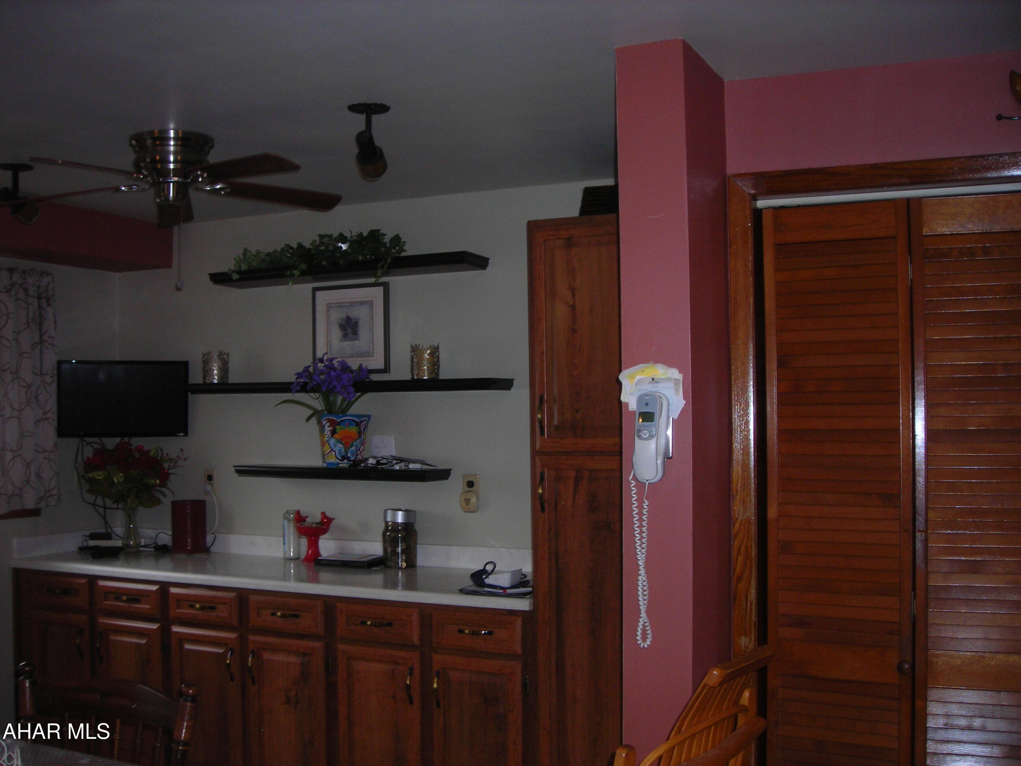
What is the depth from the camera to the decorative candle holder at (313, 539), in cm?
485.4
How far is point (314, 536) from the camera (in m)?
4.782
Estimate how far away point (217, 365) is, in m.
5.044
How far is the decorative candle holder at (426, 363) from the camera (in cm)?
459.9
